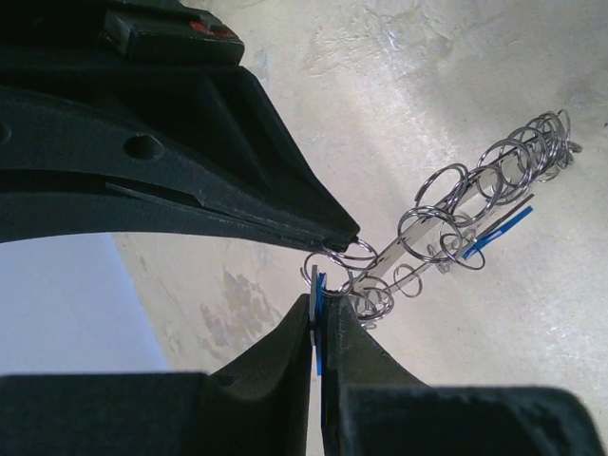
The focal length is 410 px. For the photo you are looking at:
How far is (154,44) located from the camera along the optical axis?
0.130 metres

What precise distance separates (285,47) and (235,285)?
0.258 metres

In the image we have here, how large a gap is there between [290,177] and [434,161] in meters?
0.147

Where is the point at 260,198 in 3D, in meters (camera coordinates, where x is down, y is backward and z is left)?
(-0.010, -0.137, 0.014)

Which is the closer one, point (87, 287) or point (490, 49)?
point (490, 49)

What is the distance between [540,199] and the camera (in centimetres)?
22.4

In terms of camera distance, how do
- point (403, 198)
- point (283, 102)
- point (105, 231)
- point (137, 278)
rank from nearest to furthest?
1. point (105, 231)
2. point (403, 198)
3. point (283, 102)
4. point (137, 278)

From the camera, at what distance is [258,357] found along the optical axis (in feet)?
0.291

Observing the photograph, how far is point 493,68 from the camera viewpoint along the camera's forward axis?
0.228 meters

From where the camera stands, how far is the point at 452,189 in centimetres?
26.0

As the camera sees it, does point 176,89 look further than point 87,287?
No

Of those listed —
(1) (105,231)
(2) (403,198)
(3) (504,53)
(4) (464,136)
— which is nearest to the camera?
(1) (105,231)

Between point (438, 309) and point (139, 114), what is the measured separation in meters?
0.235

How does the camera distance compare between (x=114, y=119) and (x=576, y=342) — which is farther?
(x=576, y=342)

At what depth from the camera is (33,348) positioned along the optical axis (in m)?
0.602

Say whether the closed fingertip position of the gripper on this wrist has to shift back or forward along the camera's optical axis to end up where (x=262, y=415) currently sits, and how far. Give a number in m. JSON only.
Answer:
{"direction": "back", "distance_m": 0.103}

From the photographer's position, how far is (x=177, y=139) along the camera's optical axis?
0.138 m

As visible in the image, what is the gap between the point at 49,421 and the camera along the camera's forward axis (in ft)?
0.109

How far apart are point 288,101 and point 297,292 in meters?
0.175

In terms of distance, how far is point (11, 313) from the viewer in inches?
23.82

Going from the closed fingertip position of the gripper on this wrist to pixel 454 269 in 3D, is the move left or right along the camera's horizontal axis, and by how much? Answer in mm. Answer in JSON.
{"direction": "right", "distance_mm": 96}

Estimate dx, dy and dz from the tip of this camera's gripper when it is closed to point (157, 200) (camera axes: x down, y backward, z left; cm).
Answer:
(-3.4, 1.5, 5.3)

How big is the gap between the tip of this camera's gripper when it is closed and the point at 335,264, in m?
0.202

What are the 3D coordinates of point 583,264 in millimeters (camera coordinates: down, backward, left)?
(21, -215, -159)

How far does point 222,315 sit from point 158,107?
0.395 metres

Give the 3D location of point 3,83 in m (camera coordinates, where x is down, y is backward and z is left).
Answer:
(-0.033, -0.100, 0.068)

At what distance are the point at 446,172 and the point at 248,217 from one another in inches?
6.66
